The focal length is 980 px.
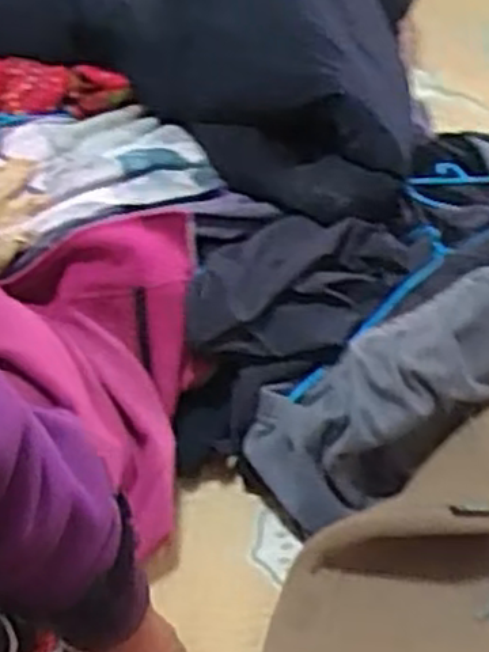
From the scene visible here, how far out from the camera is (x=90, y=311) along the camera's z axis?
771 millimetres

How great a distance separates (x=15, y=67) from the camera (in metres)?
1.004

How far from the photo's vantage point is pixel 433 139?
42.23 inches

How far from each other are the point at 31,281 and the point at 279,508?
0.893ft

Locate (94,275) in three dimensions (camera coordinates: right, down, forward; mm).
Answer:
(-119, -40, 781)

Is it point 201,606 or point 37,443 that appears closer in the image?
point 37,443

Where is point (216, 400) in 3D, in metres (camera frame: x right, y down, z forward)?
(-0.022, 0.059, 0.779)

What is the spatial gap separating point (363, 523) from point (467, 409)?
125mm

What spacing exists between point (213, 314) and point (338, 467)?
151 mm

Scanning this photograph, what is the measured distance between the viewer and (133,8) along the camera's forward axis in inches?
39.49

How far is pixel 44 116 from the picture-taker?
38.59 inches

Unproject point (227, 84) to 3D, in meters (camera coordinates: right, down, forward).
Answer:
(-0.016, -0.223, 0.923)

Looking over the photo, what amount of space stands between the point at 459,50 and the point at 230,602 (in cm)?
80.8

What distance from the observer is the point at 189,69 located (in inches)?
36.95

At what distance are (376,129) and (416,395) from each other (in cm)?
27.9

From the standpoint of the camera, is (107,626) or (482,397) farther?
(482,397)

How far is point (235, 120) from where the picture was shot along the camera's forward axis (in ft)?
3.078

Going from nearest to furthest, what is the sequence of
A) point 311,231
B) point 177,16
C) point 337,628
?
1. point 337,628
2. point 311,231
3. point 177,16

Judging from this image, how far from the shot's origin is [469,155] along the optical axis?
1.075 m

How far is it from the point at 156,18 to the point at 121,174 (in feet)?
0.719

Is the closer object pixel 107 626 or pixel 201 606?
pixel 107 626

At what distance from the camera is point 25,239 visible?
82.3 cm

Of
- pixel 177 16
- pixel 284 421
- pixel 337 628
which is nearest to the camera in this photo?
pixel 337 628
